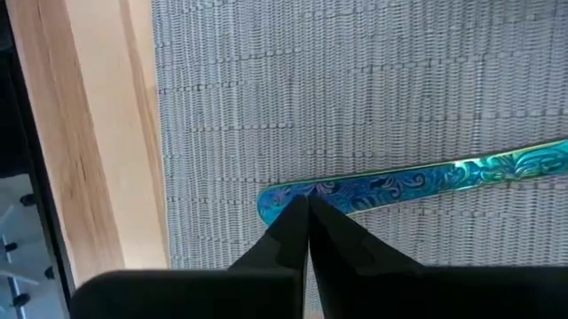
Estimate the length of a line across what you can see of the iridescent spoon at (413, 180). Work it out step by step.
Actual size ≈ 1.2 cm
Edge pixels: (411, 167), (416, 199)
Apparent size = sqrt((416 - 411)^2 + (199 - 167)^2) = 32 px
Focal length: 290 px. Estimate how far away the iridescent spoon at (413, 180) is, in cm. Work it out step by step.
Distance from the camera = focal length * actual size / apparent size = 290 * 1.2 / 32 = 10.9 cm
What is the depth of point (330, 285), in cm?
7.6
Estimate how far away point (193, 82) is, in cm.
13.9
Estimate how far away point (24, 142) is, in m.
0.190
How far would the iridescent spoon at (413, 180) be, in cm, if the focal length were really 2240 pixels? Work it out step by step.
Distance from the camera = focal length * actual size / apparent size = 2240 * 1.2 / 32 = 84.0 cm
